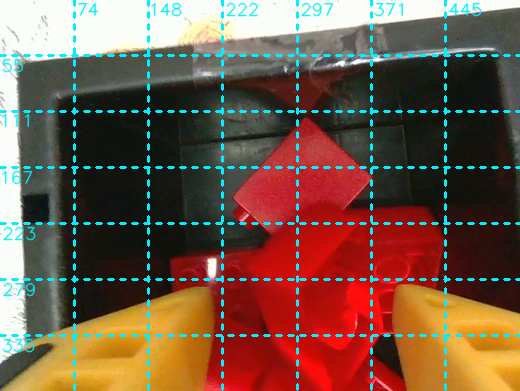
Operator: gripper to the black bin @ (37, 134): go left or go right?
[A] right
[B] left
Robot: B
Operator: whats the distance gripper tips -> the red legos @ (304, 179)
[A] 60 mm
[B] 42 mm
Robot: B
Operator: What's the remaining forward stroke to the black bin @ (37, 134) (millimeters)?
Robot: 6 mm
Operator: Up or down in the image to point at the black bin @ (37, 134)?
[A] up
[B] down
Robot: A
